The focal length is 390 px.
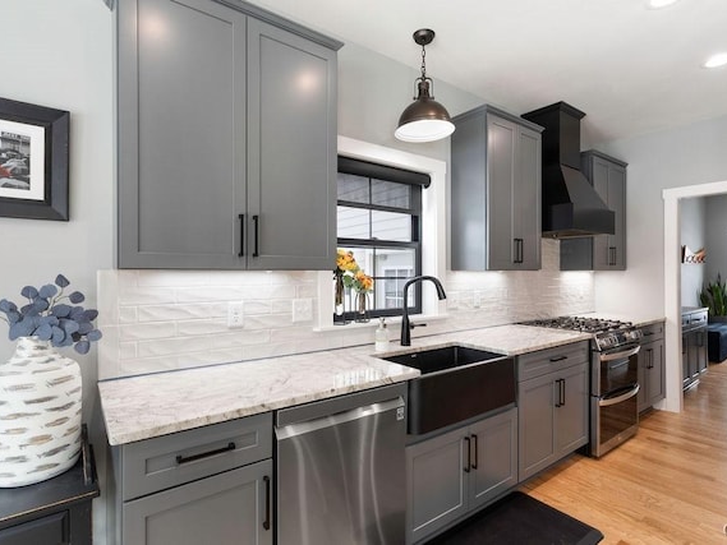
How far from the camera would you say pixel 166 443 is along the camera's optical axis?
124cm

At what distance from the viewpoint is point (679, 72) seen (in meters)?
2.91

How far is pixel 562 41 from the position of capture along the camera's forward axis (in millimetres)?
2506

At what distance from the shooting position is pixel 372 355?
2252mm

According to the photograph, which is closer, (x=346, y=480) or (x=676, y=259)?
(x=346, y=480)

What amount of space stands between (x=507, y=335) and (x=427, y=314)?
628mm

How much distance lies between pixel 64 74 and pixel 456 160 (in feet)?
8.00

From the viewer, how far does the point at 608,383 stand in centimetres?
306

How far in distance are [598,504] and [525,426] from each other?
63cm

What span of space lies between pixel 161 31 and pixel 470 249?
2270mm

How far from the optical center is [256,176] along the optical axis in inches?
70.4

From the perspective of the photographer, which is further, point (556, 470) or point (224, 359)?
point (556, 470)

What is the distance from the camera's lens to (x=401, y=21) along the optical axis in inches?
91.0

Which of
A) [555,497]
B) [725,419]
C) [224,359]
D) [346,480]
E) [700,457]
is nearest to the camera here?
[346,480]

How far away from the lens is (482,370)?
2153 millimetres

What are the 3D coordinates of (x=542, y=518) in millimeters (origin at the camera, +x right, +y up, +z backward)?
(1036, -1429, -2257)

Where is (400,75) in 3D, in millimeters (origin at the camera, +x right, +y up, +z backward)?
(265, 1402, -2783)

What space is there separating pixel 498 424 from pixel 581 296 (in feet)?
9.23

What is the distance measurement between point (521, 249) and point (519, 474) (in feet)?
5.32

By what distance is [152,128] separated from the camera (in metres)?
1.55

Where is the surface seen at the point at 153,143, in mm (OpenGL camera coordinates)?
(-834, 513, -1556)

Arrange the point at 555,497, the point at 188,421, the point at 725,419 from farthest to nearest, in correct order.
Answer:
1. the point at 725,419
2. the point at 555,497
3. the point at 188,421
